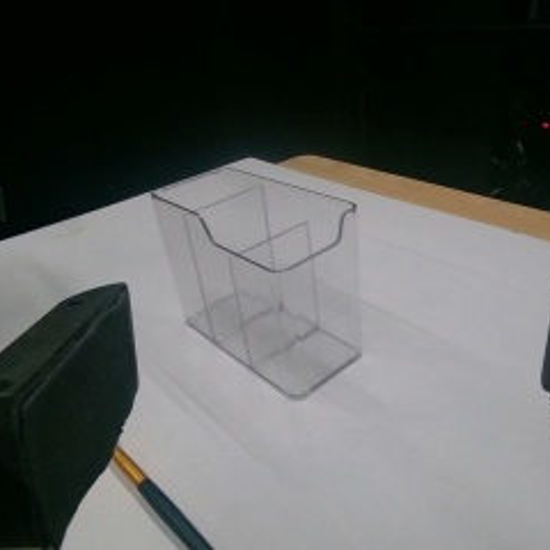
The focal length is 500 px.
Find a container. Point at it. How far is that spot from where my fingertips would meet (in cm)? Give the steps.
Where the fingertips would meet: at (336, 304), depth ≈ 11.2 cm
Container: at (283, 221), depth ≈ 32.0 cm
Forward = object depth - fingertip depth = 32.0 - 11.2 = 20.8 cm
Right of the fingertips ≈ -1.8 cm
Down from the fingertips ≈ -4.1 cm
Straight-line distance = sqrt(forward^2 + right^2 + down^2) = sqrt(20.8^2 + (-1.8)^2 + (-4.1)^2) = 21.3 cm
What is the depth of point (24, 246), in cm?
52.0
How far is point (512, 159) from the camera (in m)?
1.808
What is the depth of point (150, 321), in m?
0.378
